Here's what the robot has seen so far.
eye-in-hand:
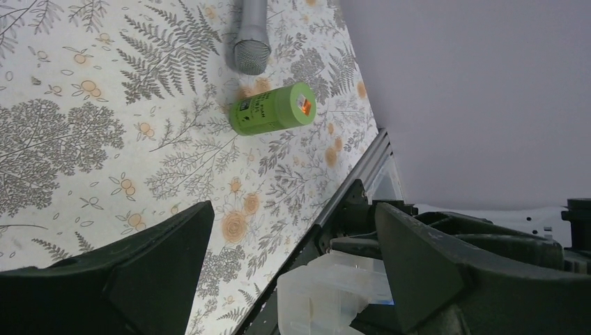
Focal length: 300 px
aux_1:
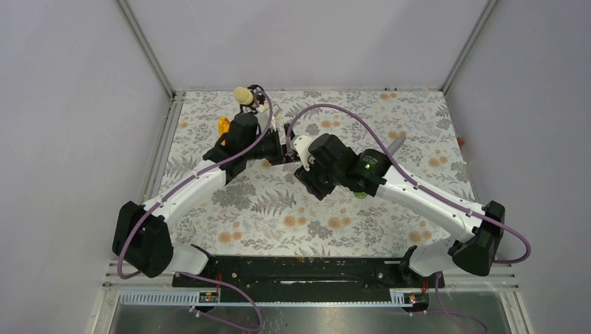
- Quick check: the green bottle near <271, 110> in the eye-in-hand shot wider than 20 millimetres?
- Yes
